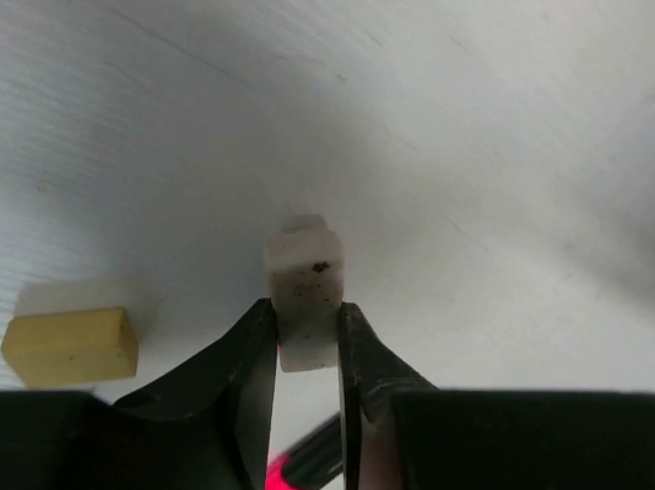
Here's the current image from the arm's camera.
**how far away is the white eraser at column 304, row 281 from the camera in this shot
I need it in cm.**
About 12.5 centimeters from the camera.

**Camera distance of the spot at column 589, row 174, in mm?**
Roughly 140 millimeters.

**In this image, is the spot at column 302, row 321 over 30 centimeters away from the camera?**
nope

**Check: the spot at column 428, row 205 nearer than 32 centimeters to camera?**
yep

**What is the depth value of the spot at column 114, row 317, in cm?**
I'd estimate 14.2 centimeters.

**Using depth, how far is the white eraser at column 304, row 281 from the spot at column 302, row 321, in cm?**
I get 1.7 centimeters.

